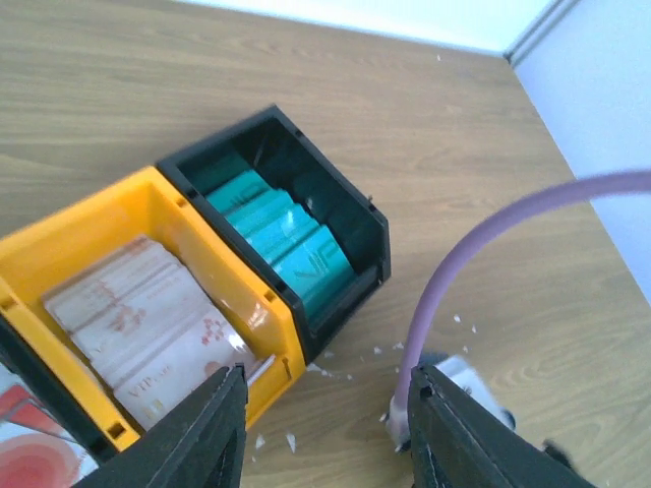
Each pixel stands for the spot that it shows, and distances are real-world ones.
Calculate the distance from the spot at pixel [120, 45] to the spot at pixel [98, 318].
~0.294 m
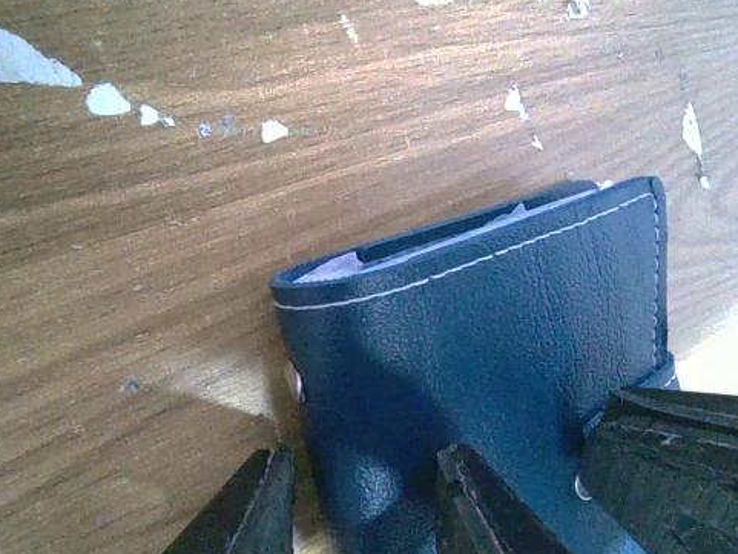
Calculate the distance from the spot at pixel [612, 455] to the spot at pixel [556, 313].
~0.024 m
